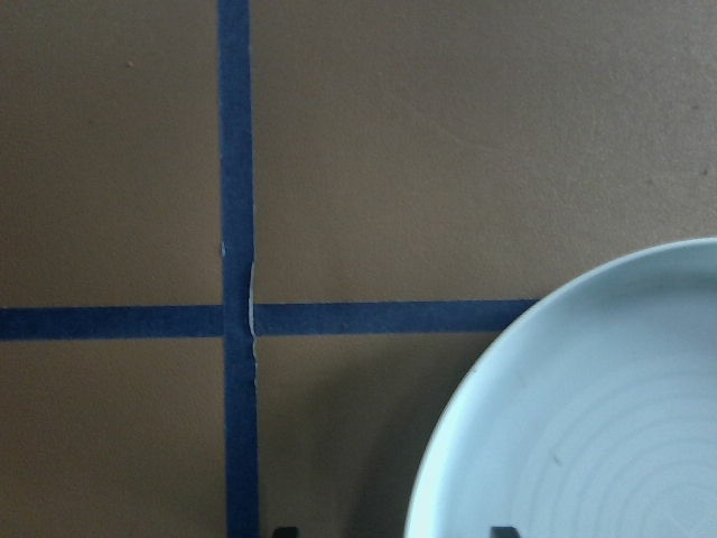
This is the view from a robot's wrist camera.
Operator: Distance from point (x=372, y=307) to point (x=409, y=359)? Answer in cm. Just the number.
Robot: 2.0
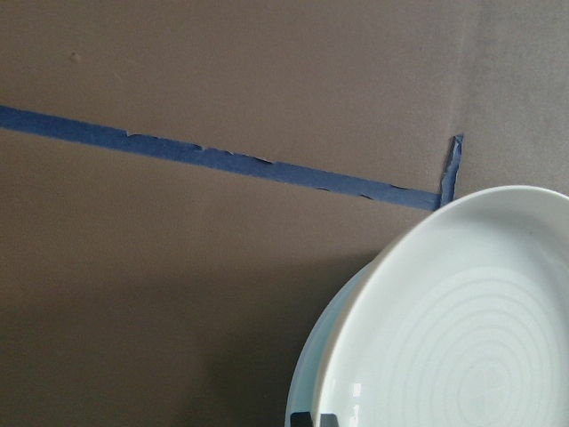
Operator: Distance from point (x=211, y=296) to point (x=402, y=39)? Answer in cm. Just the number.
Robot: 16.4
